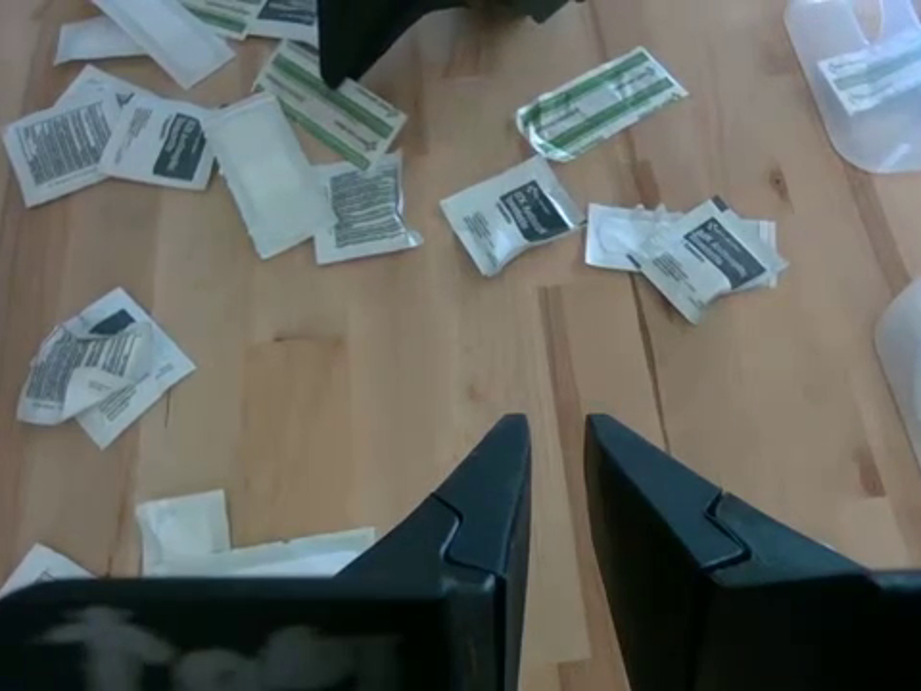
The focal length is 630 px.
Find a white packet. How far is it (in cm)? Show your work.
Location: (517, 212)
Opposite edges: (463, 240), (563, 186)
Apparent size = √((563 - 463)² + (240 - 186)²) = 114 px
Physical size ≈ 5.6 cm
Depth = focal length · physical size / apparent size = 630 · 5.6 / 114 = 30.9 cm
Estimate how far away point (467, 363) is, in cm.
27.7
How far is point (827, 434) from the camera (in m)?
0.267
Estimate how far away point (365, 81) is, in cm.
33.2
